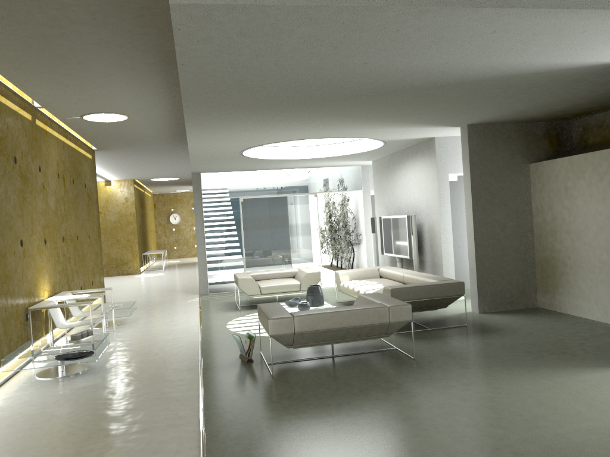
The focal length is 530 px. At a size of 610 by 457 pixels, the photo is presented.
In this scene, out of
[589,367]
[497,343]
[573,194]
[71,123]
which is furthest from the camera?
[71,123]

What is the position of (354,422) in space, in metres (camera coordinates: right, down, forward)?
(0.36, 1.42, 3.85)

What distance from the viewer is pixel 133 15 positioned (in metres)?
4.40

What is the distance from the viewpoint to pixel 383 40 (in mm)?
3643

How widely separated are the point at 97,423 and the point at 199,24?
3.12 meters

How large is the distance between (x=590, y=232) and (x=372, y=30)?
4642mm

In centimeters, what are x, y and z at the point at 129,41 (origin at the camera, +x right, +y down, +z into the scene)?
(-166, -177, 500)

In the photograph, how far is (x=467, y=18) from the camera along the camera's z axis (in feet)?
10.9

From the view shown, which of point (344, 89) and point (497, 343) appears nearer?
point (344, 89)

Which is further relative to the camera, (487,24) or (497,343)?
(497,343)

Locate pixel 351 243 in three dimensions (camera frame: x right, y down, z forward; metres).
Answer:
(1.15, 0.37, 13.02)

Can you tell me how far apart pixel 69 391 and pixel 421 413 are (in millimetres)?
3354

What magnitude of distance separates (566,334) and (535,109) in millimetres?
2790

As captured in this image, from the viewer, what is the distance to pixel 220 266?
1179cm

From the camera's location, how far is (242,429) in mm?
3872

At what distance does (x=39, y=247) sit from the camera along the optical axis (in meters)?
7.03

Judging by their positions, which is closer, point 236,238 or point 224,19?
point 224,19

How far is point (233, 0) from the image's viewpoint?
2872 mm

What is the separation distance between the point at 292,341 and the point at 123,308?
411 cm

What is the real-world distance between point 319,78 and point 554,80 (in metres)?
2.42

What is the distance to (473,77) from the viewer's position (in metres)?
4.84

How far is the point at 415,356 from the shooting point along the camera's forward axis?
5.51 metres

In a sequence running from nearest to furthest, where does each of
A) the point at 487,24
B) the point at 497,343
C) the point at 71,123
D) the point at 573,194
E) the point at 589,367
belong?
the point at 487,24, the point at 589,367, the point at 497,343, the point at 573,194, the point at 71,123
